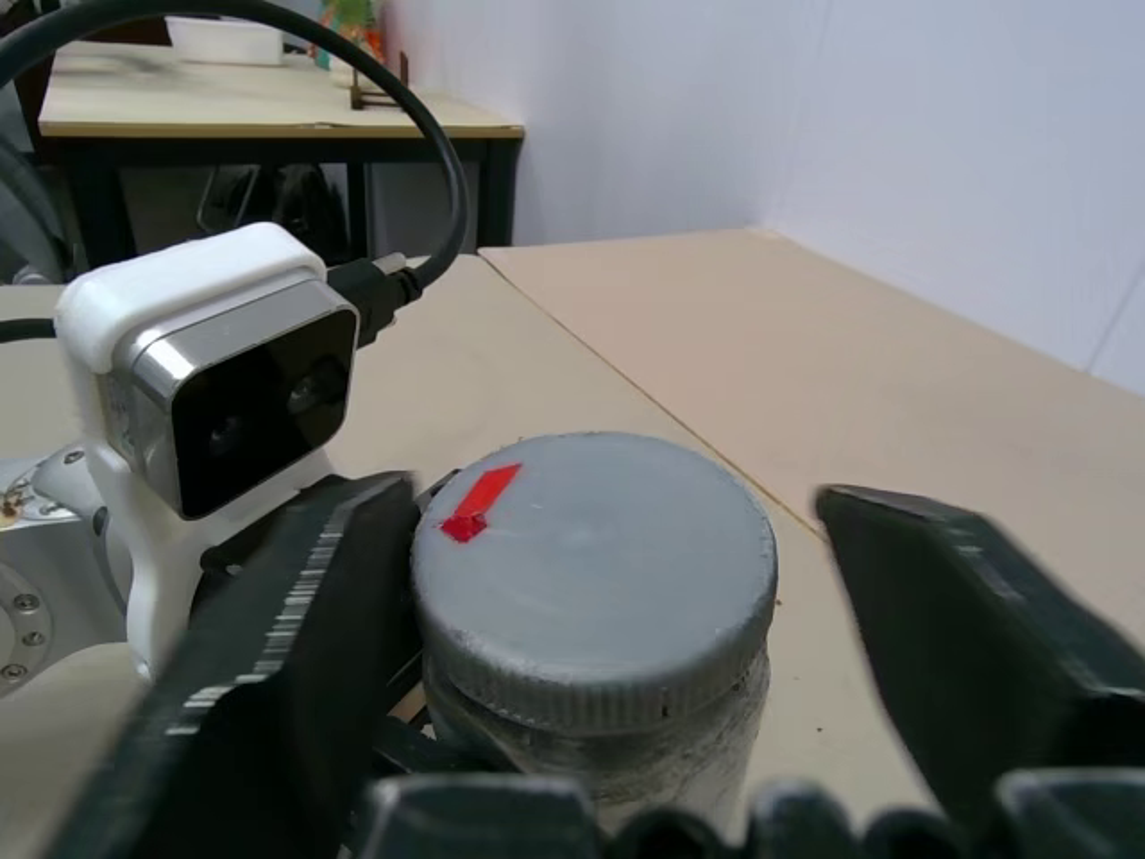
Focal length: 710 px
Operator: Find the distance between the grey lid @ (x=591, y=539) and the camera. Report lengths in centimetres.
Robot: ~8.9 cm.
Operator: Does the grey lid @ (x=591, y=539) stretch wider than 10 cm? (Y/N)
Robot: N.
